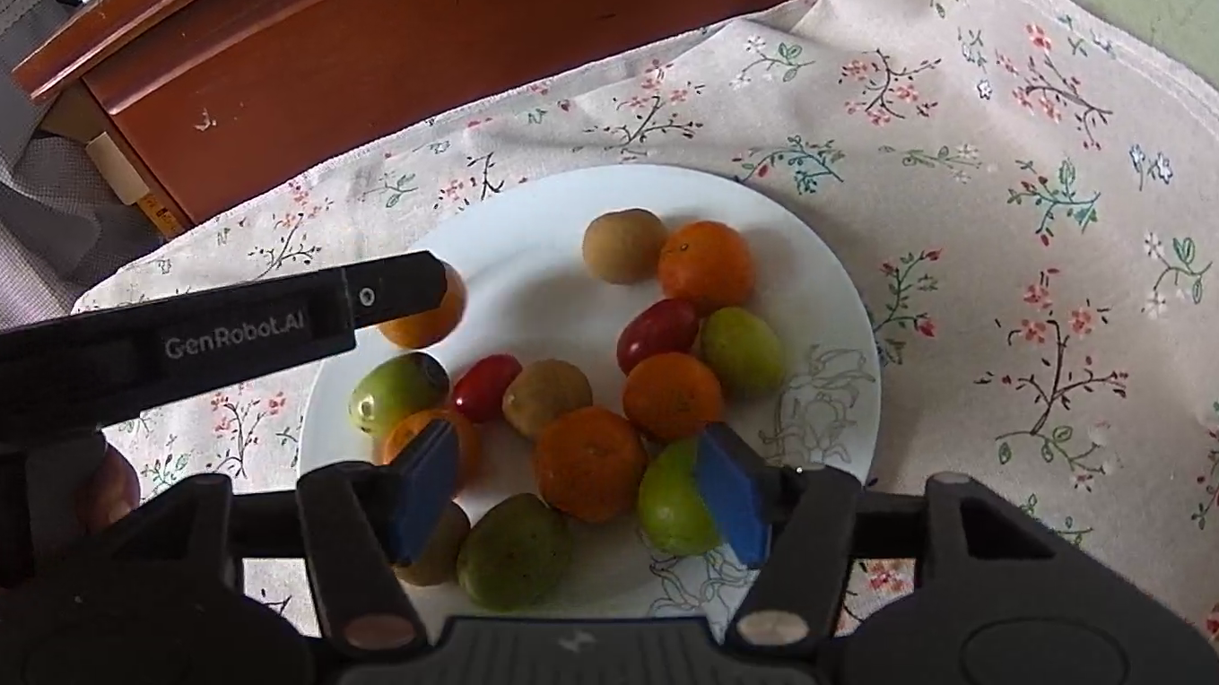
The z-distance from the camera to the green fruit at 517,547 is 0.173 meters.
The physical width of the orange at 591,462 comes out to 0.031 meters.
